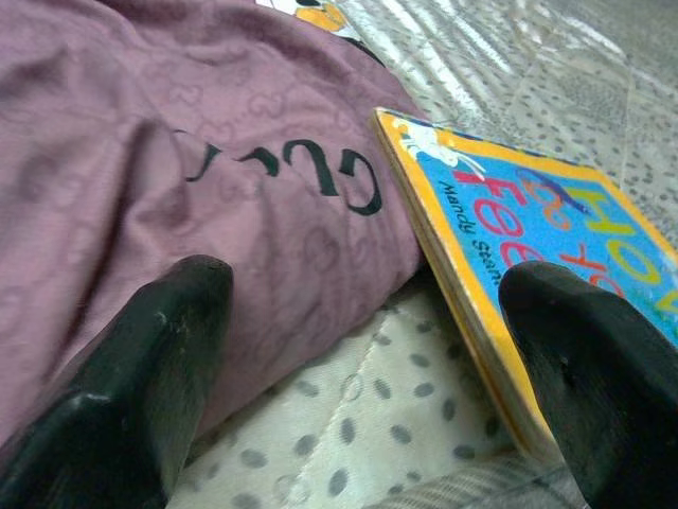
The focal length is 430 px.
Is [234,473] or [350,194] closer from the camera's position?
[234,473]

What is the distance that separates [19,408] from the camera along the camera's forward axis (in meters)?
0.081

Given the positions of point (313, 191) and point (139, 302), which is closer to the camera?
point (139, 302)

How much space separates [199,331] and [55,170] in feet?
0.194

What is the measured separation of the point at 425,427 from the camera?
0.158 m

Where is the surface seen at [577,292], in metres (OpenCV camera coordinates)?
(0.041, 0.007, 0.075)

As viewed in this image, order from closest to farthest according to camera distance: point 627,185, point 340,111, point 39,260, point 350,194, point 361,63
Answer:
point 39,260 < point 350,194 < point 340,111 < point 361,63 < point 627,185

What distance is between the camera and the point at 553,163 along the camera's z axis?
10.91 inches

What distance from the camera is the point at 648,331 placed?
6.4 cm

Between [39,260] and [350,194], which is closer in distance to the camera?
[39,260]

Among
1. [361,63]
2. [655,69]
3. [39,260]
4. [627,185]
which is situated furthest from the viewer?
[655,69]

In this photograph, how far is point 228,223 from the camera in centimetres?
11.7

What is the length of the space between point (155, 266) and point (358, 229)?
2.93 inches

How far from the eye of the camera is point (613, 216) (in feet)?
0.854

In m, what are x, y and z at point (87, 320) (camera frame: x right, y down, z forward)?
(-0.055, 0.014, 0.092)

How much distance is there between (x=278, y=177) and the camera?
0.452 ft

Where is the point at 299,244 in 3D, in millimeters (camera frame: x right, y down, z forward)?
(-13, -3, 130)

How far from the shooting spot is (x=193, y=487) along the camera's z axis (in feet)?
0.415

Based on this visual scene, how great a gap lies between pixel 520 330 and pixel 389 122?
14.7cm

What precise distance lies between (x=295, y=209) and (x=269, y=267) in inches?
0.87

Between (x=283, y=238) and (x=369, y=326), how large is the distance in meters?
0.070

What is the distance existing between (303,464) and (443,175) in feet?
0.447

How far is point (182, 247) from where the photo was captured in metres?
0.107
